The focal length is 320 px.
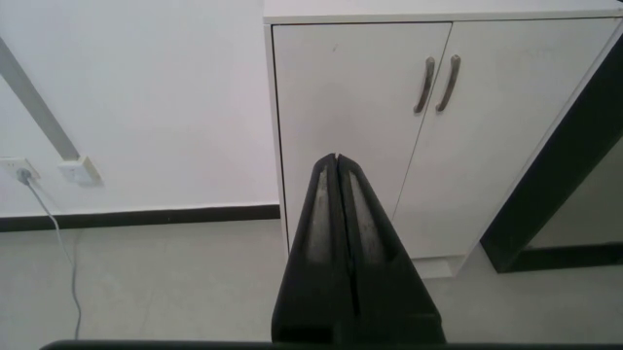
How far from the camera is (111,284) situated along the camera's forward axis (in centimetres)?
90.3

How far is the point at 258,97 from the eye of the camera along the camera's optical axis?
0.74m

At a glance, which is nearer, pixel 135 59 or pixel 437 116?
pixel 437 116

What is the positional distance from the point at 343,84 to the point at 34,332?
3.264 ft

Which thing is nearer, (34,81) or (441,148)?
(441,148)

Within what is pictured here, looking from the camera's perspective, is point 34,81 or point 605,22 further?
point 34,81

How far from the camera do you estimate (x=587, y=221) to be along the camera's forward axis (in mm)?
800

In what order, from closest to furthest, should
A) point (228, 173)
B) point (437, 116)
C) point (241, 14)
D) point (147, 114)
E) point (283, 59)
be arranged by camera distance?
point (283, 59)
point (437, 116)
point (241, 14)
point (147, 114)
point (228, 173)

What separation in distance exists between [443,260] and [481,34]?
703 millimetres

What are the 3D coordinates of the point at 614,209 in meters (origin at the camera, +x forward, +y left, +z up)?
(0.777, -0.755, -0.072)

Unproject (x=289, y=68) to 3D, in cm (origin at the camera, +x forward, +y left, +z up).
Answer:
(41.1, 2.5, 14.5)

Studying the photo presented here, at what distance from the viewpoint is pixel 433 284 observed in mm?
920

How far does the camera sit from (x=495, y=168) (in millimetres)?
603

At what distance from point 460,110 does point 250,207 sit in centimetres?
69.1

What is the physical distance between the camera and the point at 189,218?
1.01 metres

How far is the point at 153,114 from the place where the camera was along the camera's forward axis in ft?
2.46

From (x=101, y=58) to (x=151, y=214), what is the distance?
498 mm

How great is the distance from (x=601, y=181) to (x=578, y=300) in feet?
1.46

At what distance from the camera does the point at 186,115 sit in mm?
757

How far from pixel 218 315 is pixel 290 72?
703 millimetres

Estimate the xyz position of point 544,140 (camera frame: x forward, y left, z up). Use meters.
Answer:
(0.558, -0.418, 0.071)

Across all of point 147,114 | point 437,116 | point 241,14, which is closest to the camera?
point 437,116

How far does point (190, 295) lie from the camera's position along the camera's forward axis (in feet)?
2.91
